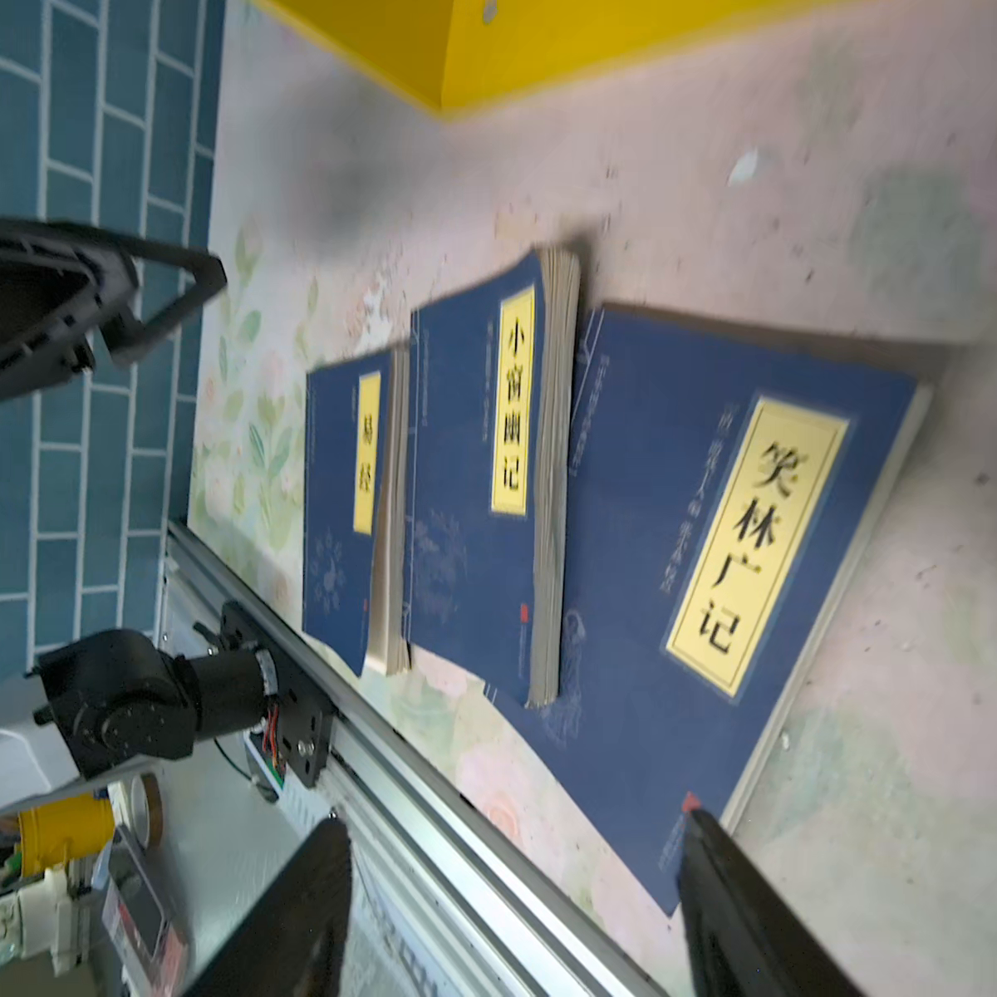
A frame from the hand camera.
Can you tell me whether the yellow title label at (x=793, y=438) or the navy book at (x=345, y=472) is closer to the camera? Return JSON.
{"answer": "yellow title label"}
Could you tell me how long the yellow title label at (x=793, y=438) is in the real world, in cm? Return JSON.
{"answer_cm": 9.2}
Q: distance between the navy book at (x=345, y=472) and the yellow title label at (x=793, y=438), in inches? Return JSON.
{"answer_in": 11.0}
